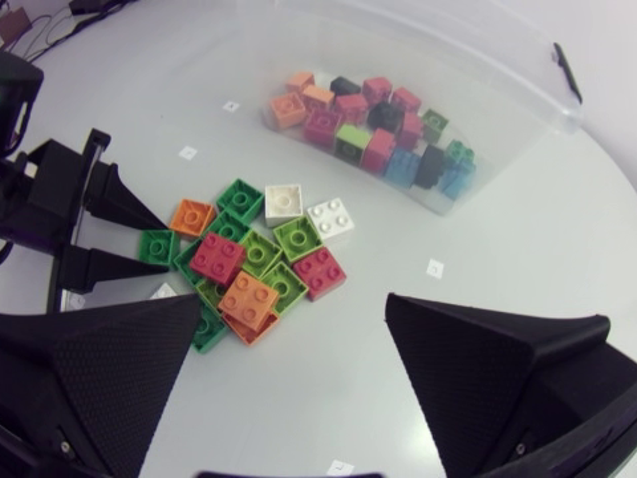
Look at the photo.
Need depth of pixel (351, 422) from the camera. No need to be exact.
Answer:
21 centimeters
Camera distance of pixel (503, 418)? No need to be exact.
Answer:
4 centimeters
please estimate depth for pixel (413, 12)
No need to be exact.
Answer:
25 centimeters
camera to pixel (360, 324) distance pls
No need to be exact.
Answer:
24 centimeters
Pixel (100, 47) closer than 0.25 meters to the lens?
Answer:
no
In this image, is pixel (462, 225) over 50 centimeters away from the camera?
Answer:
no
